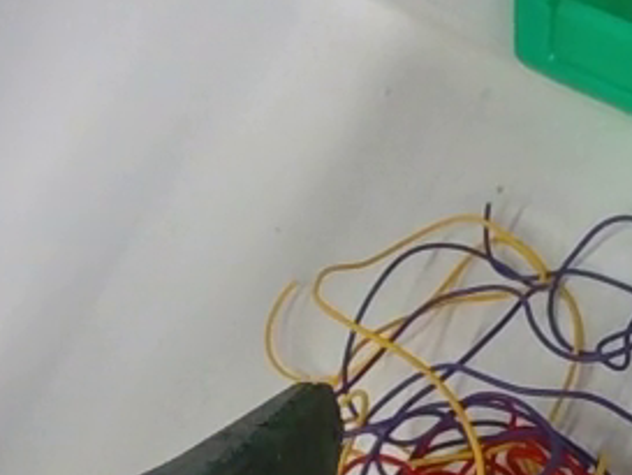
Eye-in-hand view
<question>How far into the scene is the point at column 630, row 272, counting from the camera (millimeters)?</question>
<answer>312 millimeters</answer>
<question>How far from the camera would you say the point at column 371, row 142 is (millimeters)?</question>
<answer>392 millimeters</answer>
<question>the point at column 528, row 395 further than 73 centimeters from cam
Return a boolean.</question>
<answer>False</answer>
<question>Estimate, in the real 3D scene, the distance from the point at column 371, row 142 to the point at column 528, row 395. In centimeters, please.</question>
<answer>12.2 centimeters</answer>
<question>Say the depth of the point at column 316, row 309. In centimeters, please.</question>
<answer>38.3 centimeters</answer>
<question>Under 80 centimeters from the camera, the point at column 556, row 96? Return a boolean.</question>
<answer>True</answer>
